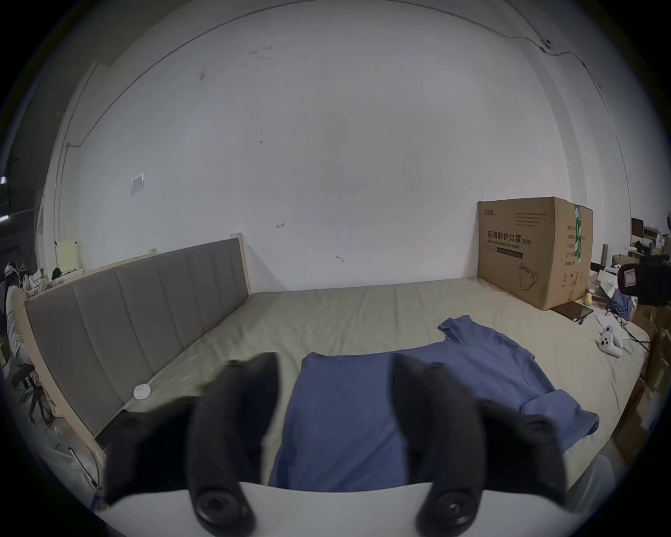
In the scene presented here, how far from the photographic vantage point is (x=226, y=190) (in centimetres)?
106.2

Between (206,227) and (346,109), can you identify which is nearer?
(346,109)

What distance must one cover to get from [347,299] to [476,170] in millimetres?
1150

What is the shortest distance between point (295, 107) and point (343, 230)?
2.731 feet

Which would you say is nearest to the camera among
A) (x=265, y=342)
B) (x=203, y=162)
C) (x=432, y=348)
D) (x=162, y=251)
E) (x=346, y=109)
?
(x=432, y=348)

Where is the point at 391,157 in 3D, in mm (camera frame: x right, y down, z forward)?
(317, -637, 990)

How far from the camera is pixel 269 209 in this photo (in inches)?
42.97

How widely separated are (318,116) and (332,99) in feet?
0.480

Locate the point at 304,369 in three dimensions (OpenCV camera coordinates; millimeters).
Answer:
(-80, 255, 462)

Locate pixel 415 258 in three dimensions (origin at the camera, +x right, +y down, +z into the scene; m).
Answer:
(0.475, -0.067, 1.123)

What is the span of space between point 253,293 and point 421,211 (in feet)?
3.707

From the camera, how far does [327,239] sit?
3.682ft

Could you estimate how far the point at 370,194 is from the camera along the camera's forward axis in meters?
1.052

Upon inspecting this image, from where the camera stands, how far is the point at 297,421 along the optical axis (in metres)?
0.309

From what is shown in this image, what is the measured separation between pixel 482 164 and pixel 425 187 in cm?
48.9

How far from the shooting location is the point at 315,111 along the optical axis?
93.5 centimetres

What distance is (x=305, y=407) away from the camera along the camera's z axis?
346 millimetres

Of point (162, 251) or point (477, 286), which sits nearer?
point (477, 286)

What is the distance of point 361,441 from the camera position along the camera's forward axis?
0.252 meters

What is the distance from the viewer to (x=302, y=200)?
107.6 cm

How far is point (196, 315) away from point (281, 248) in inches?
24.56

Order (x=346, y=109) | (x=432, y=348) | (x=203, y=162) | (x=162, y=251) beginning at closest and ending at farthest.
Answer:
(x=432, y=348) → (x=346, y=109) → (x=203, y=162) → (x=162, y=251)
